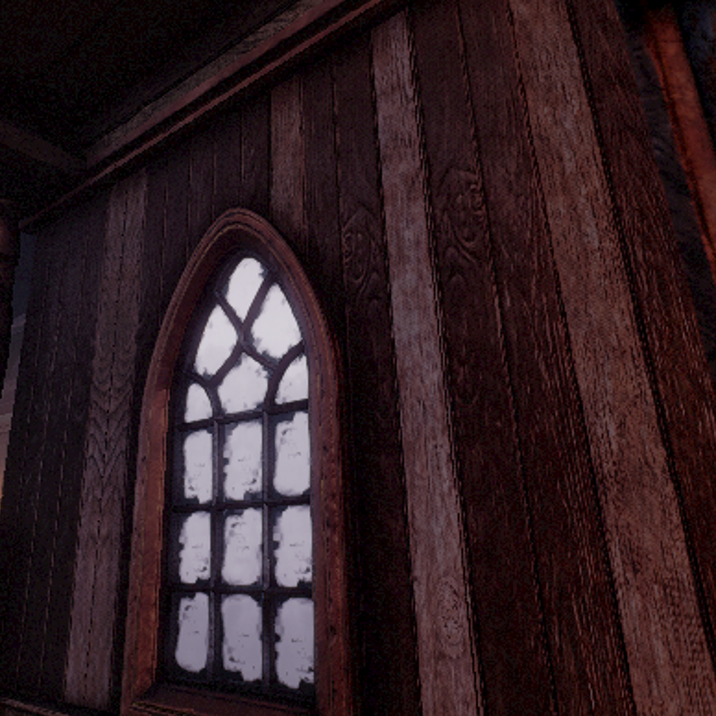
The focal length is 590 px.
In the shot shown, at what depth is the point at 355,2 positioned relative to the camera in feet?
8.56

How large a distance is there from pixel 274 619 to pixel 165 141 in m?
2.56

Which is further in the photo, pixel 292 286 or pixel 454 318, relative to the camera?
pixel 292 286

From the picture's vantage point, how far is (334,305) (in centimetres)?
241

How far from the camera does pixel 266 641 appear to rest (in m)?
2.28

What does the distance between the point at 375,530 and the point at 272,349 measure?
3.99 metres

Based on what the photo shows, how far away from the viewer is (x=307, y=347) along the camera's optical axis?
2.38 meters

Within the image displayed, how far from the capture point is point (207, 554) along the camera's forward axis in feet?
15.5

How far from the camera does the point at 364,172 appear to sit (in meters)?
2.46

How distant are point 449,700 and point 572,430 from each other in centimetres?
89

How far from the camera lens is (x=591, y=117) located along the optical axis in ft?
6.39

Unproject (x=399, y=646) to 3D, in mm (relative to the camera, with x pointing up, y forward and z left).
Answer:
(-927, 1973, -125)

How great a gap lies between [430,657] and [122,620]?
62.9 inches

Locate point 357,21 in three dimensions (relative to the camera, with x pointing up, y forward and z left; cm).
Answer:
(150, 255, 1)

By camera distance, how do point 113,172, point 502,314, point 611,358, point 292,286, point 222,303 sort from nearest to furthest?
point 611,358, point 502,314, point 292,286, point 222,303, point 113,172

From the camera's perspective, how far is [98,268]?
353 cm

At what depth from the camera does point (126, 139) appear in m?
3.49

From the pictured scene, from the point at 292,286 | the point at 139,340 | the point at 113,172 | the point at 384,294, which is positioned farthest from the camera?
the point at 113,172

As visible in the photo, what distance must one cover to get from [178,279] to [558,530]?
2.19 meters

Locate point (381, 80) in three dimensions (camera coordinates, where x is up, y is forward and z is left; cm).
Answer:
(121, 251, -9)

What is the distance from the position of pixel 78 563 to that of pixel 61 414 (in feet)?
2.91

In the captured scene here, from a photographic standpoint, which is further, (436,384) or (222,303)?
(222,303)
